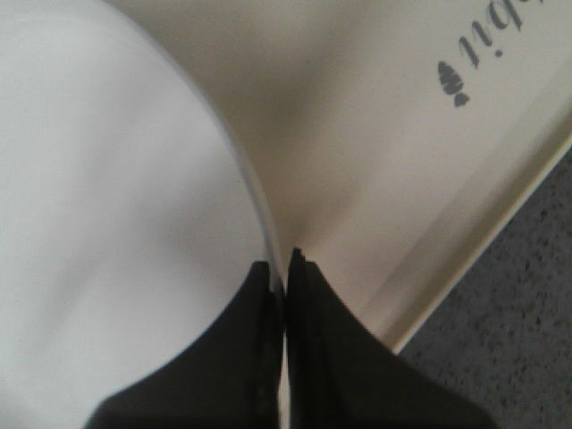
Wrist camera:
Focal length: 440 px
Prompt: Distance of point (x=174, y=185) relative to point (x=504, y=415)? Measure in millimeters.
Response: Just about 167 millimeters.

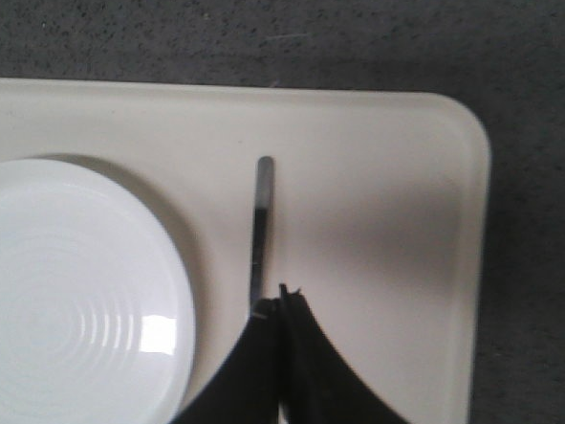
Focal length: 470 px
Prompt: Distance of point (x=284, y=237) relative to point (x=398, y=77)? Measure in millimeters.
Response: Just about 107 millimeters.

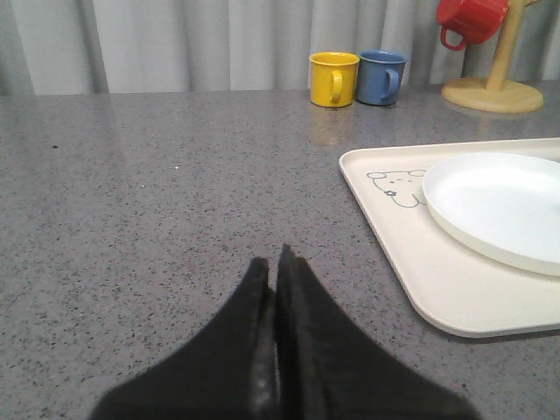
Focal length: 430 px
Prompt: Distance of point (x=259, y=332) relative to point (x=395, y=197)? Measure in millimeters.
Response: Just about 372 millimeters.

